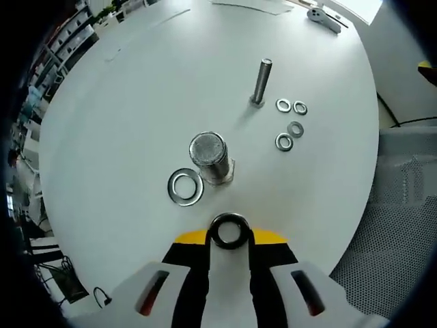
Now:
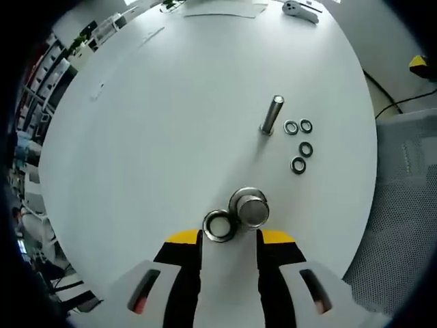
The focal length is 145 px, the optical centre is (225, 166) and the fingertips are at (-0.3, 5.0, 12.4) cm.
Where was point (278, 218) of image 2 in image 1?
[253, 196]
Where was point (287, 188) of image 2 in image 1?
[268, 163]
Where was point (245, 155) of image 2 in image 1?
[230, 121]
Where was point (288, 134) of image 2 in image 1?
[279, 111]
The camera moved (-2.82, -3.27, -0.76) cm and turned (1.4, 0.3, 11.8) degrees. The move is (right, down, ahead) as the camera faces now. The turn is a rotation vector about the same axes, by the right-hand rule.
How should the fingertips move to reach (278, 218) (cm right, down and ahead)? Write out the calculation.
In image 1: (253, 196)
Lens distortion: too large to triangulate
Depth by eye ~ 14.3 cm
Right of the camera ~ 5.8 cm
Down from the camera ~ 5.7 cm
From the fingertips = (right, down, depth) - fingertips = (5.8, 5.7, 14.3) - (-0.3, 5.0, 12.4) = (6.1, 0.7, 1.9) cm
Is that point where the fingertips would close? no
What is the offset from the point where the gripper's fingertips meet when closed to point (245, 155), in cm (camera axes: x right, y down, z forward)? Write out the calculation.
In image 1: (230, 121)
Lens distortion: small
Corrected for the turn = (230, 121) rotated by (-1.4, -0.3, -11.8) degrees = (220, 125)
Disparity in y = 125 - 155 = -30 px
Pixels from centre = 125 - 166 = -41 px
Depth = (focal length * move down - pixels from centre * move ahead) / disparity = (145 * (-3.27) - (-41) * (-0.76)) / (-30) = (-474.15 - 31.16) / (-30) = -505.31 / (-30) = 16.8 cm
Right of the camera = (x - centre x) * depth / focal length = (245 - 225) * 16.8 / 145 = 2.3 cm
Down from the camera = (y - centre y) * depth / focal length = (155 - 166) * 16.8 / 145 = -1.3 cm
From the fingertips = (right, down, depth) - fingertips = (2.3, -1.3, 16.8) - (-0.3, 5.0, 12.4) = (2.6, -6.3, 4.4) cm
Is that point where the fingertips would close? no
